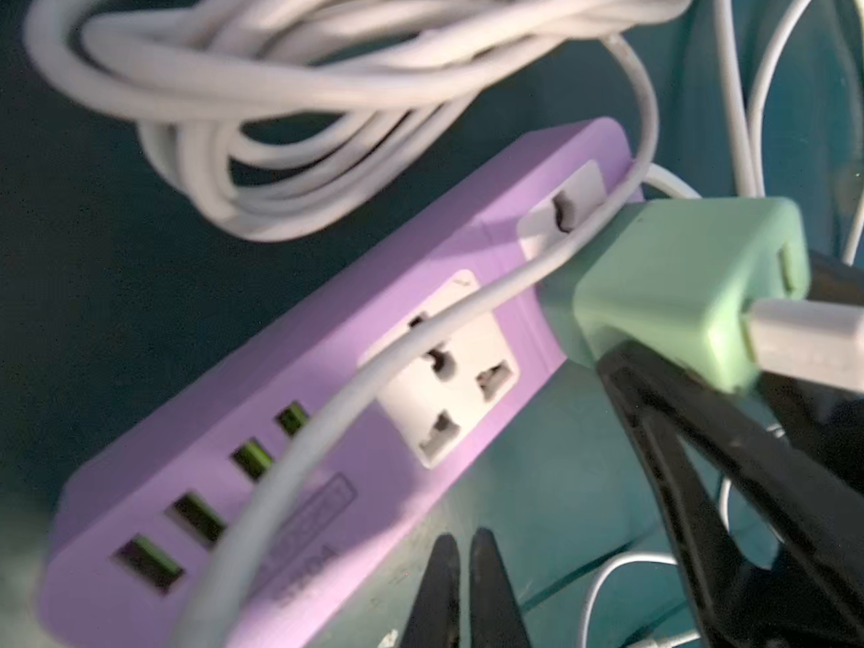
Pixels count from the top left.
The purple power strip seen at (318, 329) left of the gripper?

yes

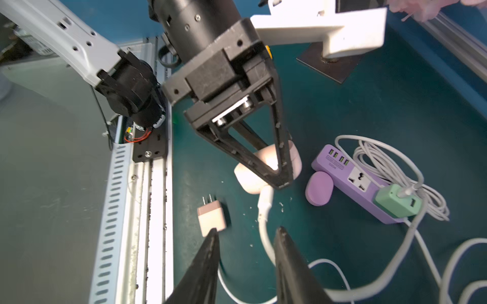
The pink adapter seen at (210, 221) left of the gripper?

yes

